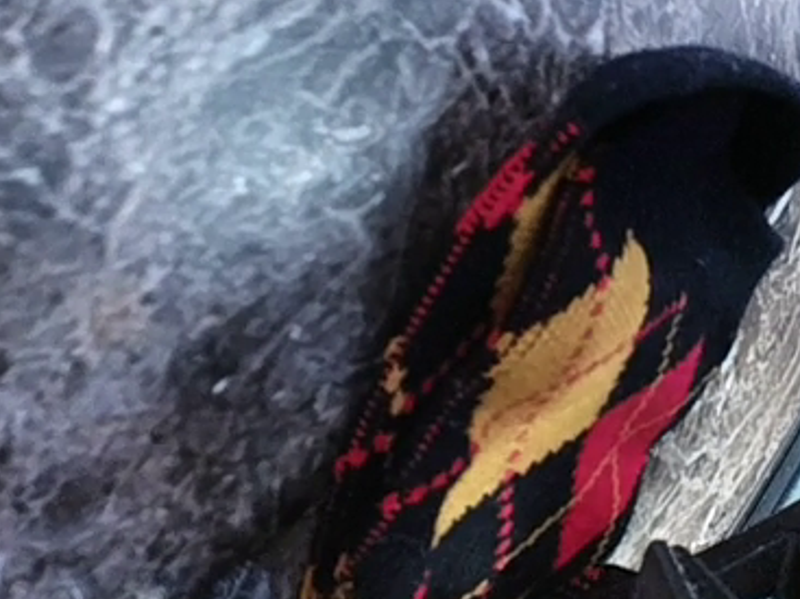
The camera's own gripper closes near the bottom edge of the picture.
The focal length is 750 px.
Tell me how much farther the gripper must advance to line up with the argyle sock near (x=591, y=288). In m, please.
Still 0.030 m.
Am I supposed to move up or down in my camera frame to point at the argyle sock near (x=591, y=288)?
Head up to aim at the argyle sock near (x=591, y=288).
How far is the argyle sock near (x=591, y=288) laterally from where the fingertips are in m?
From here, 0.020 m right.
